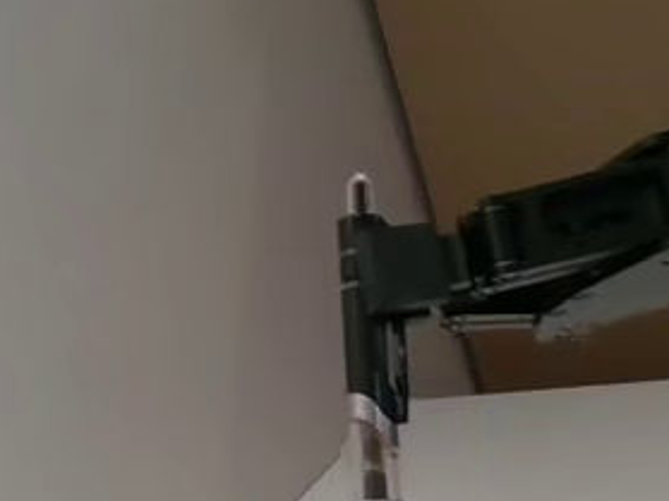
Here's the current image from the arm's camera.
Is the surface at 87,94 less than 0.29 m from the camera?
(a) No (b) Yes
a
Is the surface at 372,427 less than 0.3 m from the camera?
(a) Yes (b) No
a
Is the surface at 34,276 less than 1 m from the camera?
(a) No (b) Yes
b
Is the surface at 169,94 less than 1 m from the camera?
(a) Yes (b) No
a
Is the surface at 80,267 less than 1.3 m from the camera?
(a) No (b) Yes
b
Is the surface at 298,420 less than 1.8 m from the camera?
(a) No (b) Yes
b
